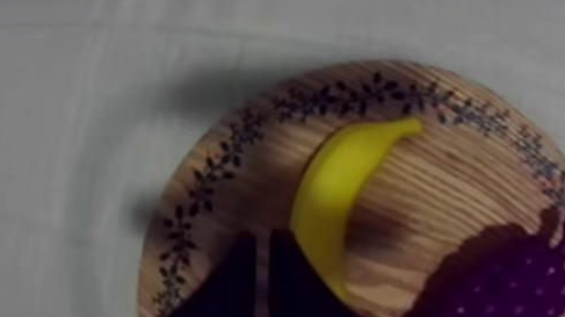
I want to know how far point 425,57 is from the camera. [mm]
Around 281 mm
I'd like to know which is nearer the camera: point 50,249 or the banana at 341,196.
The banana at 341,196
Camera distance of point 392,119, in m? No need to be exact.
Around 0.27 m
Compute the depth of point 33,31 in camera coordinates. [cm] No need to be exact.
Around 33 cm
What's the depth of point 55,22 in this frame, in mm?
Around 325 mm
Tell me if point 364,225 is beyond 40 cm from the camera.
Nope
